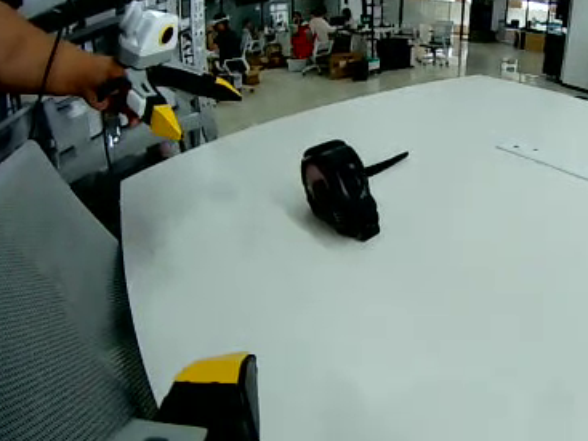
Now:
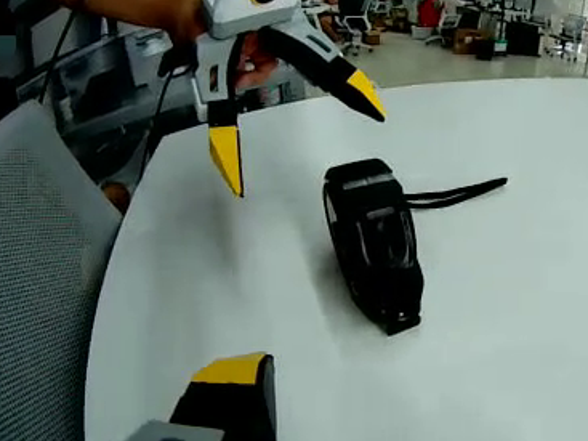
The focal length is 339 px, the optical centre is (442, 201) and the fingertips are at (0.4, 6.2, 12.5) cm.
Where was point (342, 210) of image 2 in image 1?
[325, 169]
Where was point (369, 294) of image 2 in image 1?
[347, 218]
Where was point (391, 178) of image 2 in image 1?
[349, 148]
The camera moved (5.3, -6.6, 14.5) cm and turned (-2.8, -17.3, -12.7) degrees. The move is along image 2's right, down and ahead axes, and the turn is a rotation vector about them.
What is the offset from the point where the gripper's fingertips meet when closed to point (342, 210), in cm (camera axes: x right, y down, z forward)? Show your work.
Match in image 1: (325, 169)
Lens distortion: small
Without the rotation = (325, 169) rotated by (2.8, 17.3, 12.7) degrees = (442, 141)
Disparity in x = 442 − 342 = 100 px
Pixels from centre = 442 − 442 = 0 px
Depth = (focal length × move right − pixels from centre × move ahead) / disparity = (339 × 5.3 − 0 × 14.5) / 100 = (1796.7 − 0) / 100 = 1796.7 / 100 = 18.0 cm
Right of the camera ≈ -5.5 cm
Down from the camera ≈ 0.5 cm
Offset = (right, down, depth) − fingertips = (-5.5, 0.5, 18.0) − (0.4, 6.2, 12.5) = (-5.9, -5.7, 5.5) cm
Between the fingers? no
